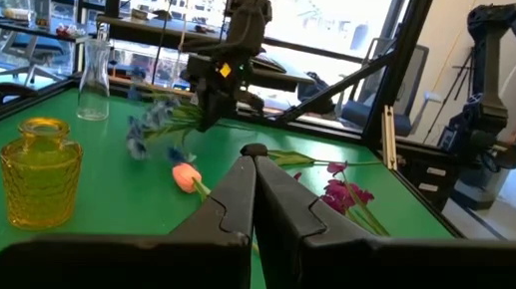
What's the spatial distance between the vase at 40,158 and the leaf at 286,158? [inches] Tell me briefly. The estimated distance from the leaf at 286,158 to the vase at 40,158 is 16.7 inches.
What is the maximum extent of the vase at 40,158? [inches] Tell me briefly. The maximum extent of the vase at 40,158 is roughly 4.3 inches.
